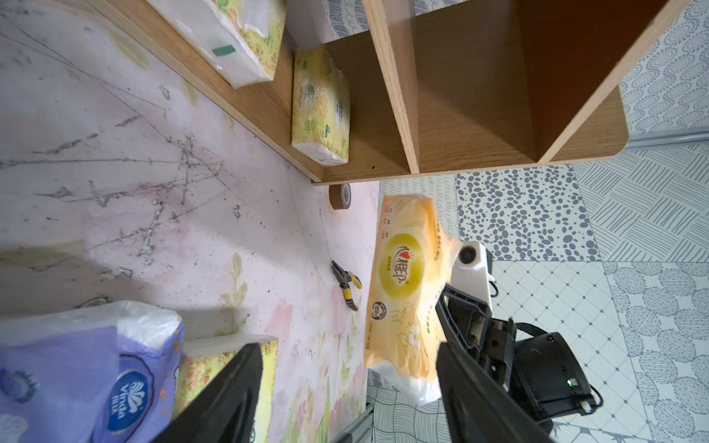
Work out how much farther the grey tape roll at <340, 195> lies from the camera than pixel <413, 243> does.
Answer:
292 mm
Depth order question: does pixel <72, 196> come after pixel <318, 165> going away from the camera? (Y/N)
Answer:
N
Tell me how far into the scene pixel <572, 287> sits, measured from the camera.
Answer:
655 mm
